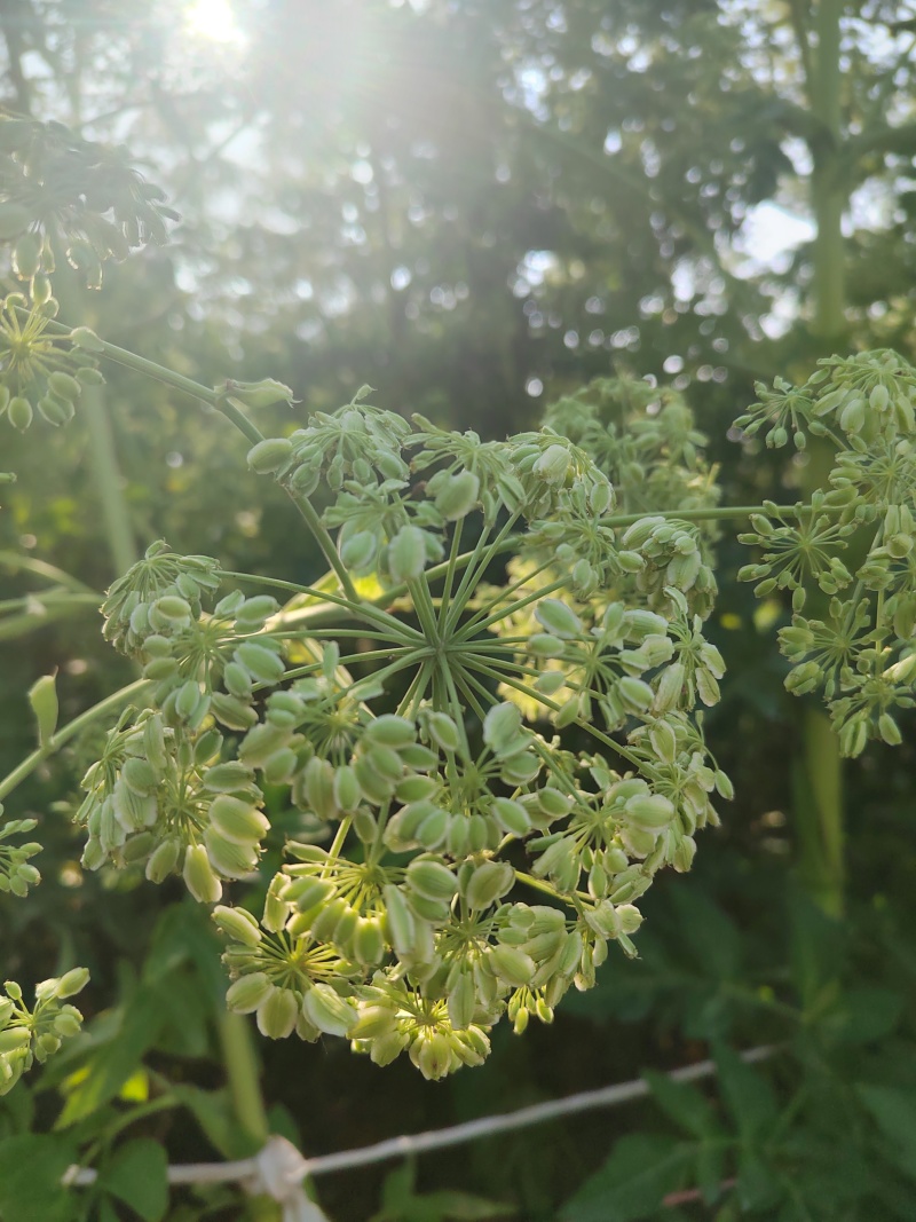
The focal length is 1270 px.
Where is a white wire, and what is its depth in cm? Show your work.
Position in the image: (431, 1137)
Endpoints: (64, 1182), (772, 1050)
Span in pixels = sqrt((772 - 64)**2 + (1182 - 1050)**2) = 720 px
Actual span ~ 23.8 cm
Depth = focal length * actual span / span in pixels = 1270 * 23.8 / 720 = 42.0 cm
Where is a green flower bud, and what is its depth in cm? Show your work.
Position in the image: (44, 708)
Endpoints: (42, 675), (47, 746)
Span in pixels = sqrt((47 - 42)**2 + (746 - 675)**2) = 71 px
Actual span ~ 1.7 cm
Depth = focal length * actual span / span in pixels = 1270 * 1.7 / 71 = 30.4 cm
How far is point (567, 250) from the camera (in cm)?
56.7
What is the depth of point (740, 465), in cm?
54.0
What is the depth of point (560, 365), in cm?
54.6
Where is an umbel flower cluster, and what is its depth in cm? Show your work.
Position in the image: (420, 736)
Endpoints: (230, 1001), (606, 478)
Span in pixels = sqrt((606 - 230)**2 + (1001 - 478)**2) = 644 px
Actual span ~ 13.6 cm
Depth = focal length * actual span / span in pixels = 1270 * 13.6 / 644 = 26.8 cm
